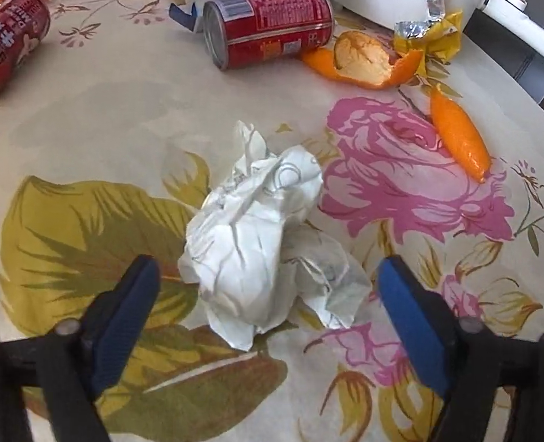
The crumpled white paper seen at column 261, row 250 vs the flowered tablecloth seen at column 97, row 138: is the first one farther from the camera? Yes or no? -> No
Which has the larger distance to the camera, the point at column 542, row 156 or the point at column 331, row 100? -> Probably the point at column 542, row 156.
What's the distance from my viewpoint to the yellow wrapper seen at column 433, row 33? -> Approximately 23.4cm.
Work out how far the point at column 373, row 196 is from the camera's viewpoint. -> I'd say 17.7cm.
Depth of the point at column 288, row 425 from the viewer? -> Around 10.9cm.
